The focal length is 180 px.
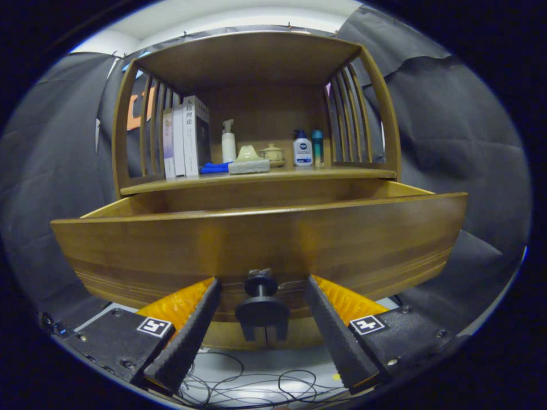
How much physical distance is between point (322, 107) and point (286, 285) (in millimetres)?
669

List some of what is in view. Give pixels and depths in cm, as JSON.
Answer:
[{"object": "drawer knob", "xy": [260, 283], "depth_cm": 12.6}]

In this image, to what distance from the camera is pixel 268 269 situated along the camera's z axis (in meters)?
0.14

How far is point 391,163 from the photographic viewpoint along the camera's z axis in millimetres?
304

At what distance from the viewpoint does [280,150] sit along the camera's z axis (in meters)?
0.54

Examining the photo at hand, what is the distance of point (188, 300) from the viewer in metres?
0.10

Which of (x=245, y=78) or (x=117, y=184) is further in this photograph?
(x=245, y=78)

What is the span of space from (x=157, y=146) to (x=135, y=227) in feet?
1.33

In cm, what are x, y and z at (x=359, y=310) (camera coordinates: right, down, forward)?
(5.2, 7.1, 8.1)

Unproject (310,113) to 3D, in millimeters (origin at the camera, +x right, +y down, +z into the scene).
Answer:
(137, -378, 575)

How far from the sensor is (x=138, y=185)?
0.30m

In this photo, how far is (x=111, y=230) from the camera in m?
0.12

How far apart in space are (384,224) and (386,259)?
0.05m

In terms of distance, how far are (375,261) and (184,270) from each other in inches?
6.79

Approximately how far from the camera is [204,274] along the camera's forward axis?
134 mm

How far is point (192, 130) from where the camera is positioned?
0.42 metres

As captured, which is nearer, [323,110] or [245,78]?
[245,78]
